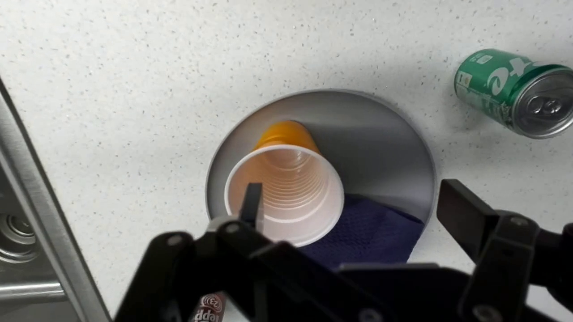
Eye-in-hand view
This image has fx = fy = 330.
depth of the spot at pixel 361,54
Around 32.6 cm.
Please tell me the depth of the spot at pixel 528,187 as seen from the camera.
Around 39.2 cm.
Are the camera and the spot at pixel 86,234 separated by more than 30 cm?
Yes.
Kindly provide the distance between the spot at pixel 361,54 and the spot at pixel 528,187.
Around 26.4 cm.
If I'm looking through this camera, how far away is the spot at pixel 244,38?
Around 31.8 cm.
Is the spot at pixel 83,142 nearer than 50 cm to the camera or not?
Yes.
